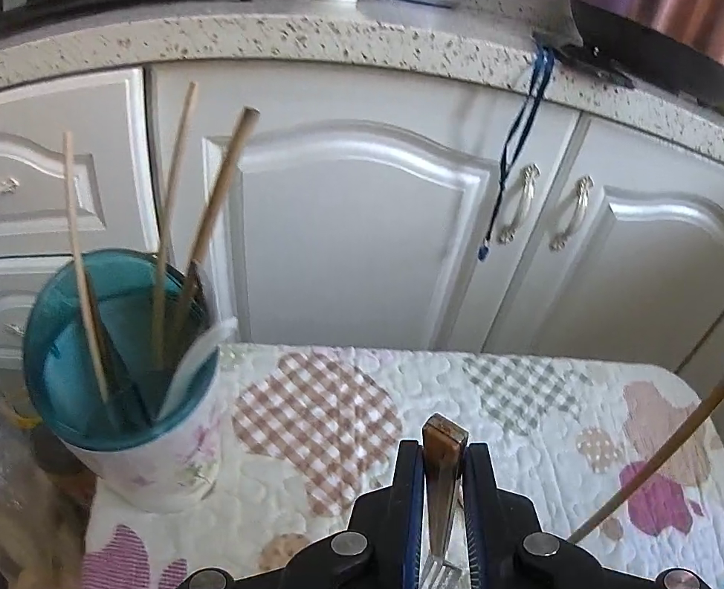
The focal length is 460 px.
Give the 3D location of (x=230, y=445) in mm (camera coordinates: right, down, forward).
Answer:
(-104, 111, 329)

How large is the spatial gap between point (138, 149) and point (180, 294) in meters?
0.244

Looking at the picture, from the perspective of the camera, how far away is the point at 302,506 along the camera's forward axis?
0.976ft

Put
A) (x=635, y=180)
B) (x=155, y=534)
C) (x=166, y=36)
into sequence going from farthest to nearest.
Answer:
(x=635, y=180) > (x=166, y=36) > (x=155, y=534)

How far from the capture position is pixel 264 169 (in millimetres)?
465

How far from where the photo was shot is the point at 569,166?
1.526 feet

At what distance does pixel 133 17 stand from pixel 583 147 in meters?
0.495

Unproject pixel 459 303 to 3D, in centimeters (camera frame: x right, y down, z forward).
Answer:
(12.9, 1.1, 60.6)

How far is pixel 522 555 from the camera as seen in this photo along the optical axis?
0.225 feet

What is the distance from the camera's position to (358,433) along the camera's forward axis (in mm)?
347

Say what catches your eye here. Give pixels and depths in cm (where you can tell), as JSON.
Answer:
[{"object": "quilted cloth", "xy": [520, 398], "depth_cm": 38.6}, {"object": "fork", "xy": [444, 509], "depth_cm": 11.8}, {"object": "floral cup", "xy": [148, 427]}]

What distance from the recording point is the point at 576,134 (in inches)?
17.21

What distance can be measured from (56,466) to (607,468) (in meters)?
0.733

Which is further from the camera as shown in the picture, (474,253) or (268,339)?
(268,339)

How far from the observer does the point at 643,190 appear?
0.483m

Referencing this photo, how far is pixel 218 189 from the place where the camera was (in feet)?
0.765

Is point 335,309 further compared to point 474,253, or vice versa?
point 335,309

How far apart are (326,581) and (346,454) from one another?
27.6 cm
